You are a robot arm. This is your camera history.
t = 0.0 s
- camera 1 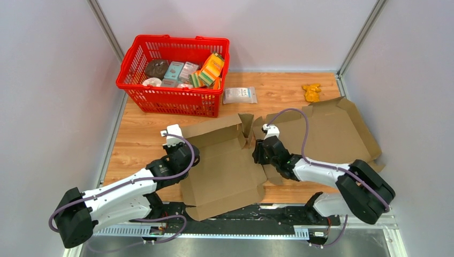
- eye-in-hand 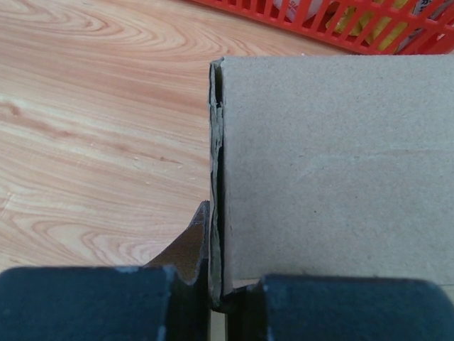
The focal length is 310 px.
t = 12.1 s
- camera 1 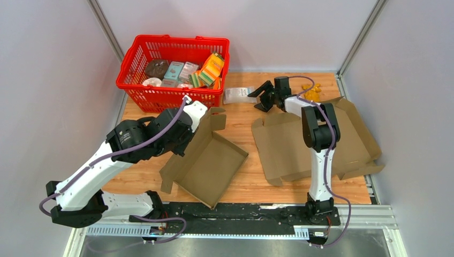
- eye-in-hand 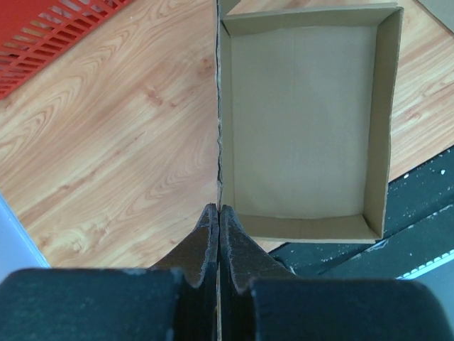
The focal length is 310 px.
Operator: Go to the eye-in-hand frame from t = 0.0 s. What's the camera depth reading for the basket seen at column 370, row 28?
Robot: Roughly 26.3 centimeters.
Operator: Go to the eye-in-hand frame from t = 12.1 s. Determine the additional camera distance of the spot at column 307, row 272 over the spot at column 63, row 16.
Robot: Depth difference is 6.9 centimeters.
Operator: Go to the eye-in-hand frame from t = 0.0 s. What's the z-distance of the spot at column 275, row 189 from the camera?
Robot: Maybe 6.4 centimeters.
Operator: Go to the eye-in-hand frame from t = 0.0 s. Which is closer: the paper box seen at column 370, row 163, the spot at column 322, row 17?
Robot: The paper box seen at column 370, row 163 is the nearer one.
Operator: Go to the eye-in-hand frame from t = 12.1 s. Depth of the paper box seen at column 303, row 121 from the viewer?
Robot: That's 40.8 centimeters.
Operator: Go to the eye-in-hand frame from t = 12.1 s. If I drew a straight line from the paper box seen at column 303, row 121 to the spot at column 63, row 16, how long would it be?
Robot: 33.0 centimeters or so.
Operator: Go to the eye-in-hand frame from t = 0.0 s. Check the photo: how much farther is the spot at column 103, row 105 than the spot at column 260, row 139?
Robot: The spot at column 103, row 105 is 21.7 centimeters farther back.
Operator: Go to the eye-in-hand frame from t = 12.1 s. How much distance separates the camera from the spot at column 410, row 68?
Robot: 39.2 centimeters.
